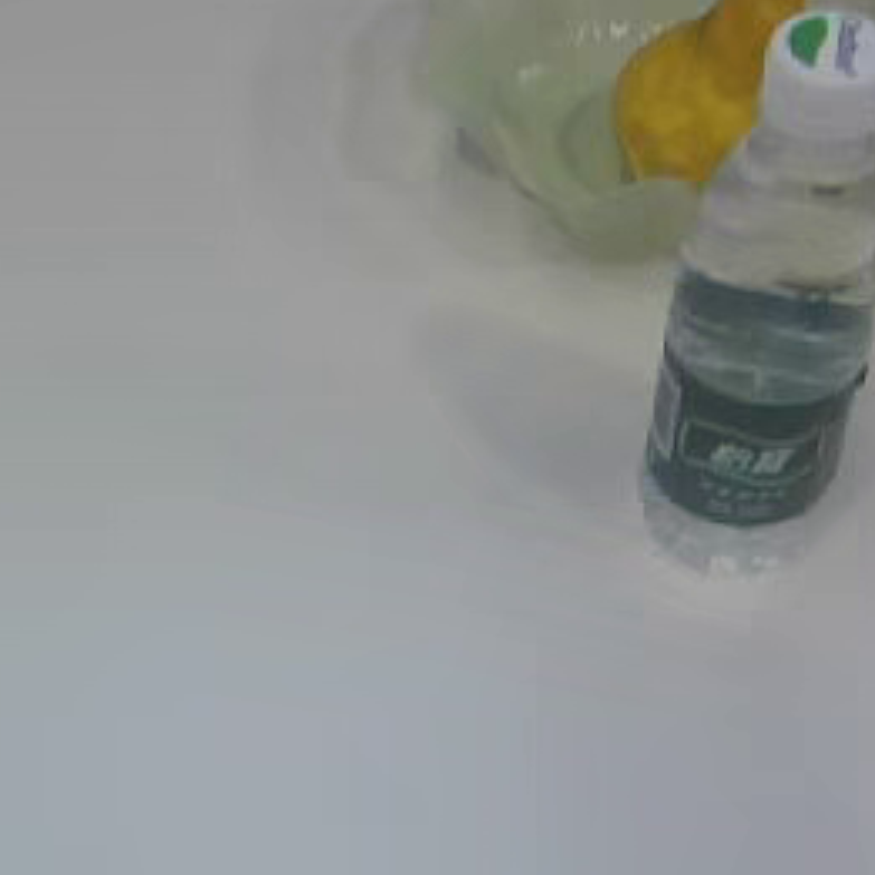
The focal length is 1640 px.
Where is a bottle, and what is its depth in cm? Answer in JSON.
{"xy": [789, 246], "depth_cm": 42.2}
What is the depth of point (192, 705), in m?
0.483
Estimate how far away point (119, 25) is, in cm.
67.5
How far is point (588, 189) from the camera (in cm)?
60.1
